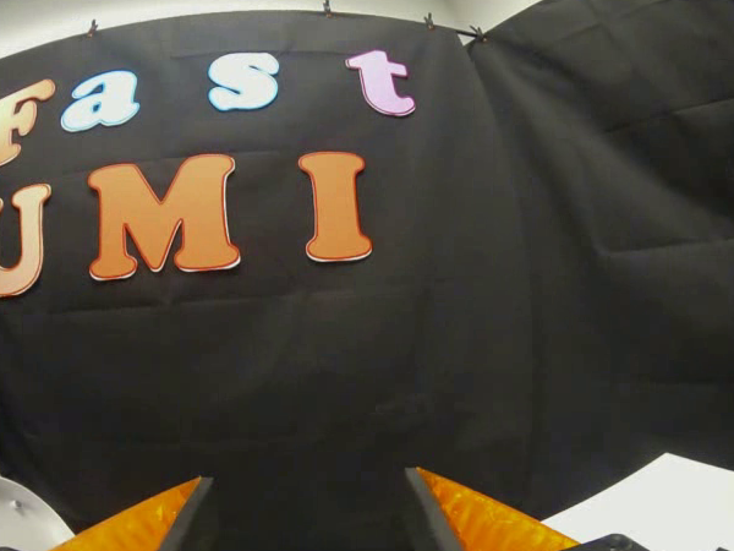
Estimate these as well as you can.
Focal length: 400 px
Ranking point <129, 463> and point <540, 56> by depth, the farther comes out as point <540, 56>.
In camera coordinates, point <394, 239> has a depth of 105.6 centimetres.
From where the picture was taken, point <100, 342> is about 82.4 centimetres away.
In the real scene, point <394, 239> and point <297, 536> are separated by 101.5 centimetres, point to point.
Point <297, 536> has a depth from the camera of 91.5 centimetres.
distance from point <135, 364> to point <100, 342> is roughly 11.3 centimetres
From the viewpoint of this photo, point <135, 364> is 84.2 centimetres away.
